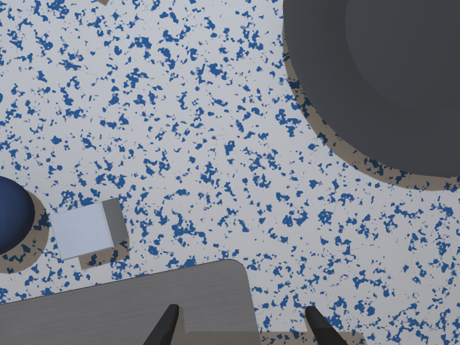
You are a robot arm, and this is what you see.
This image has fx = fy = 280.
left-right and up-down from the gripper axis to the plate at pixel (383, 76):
right 3.0 inches; up 4.8 inches
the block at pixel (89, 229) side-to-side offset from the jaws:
left 2.8 inches
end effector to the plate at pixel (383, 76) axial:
0.5 inches
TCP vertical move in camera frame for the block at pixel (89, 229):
up
